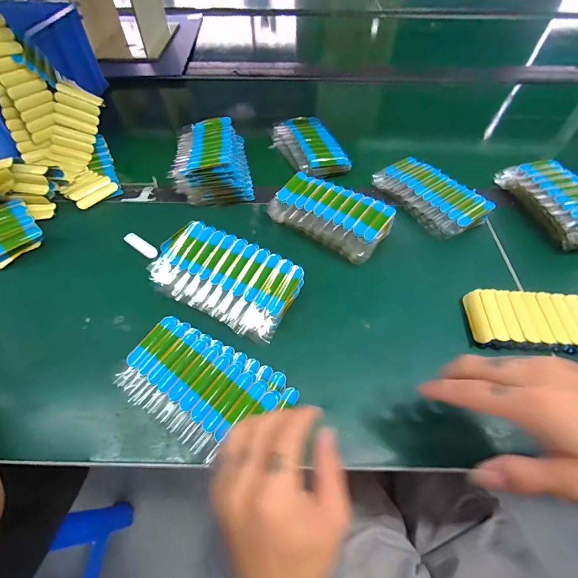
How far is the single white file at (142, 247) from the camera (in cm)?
41.7
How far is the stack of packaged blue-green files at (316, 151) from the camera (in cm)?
53.8
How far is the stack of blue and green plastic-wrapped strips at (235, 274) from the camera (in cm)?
37.2
